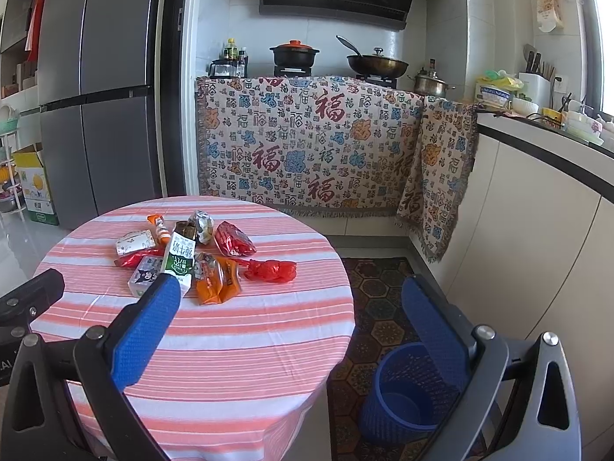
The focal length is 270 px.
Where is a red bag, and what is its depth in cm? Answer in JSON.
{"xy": [233, 242], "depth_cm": 52.0}
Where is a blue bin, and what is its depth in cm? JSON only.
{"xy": [410, 398], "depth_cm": 58.1}
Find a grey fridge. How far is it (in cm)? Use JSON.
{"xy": [104, 98], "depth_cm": 98.4}
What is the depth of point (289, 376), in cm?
30.3
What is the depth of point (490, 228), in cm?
68.8
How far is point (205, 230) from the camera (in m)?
0.578
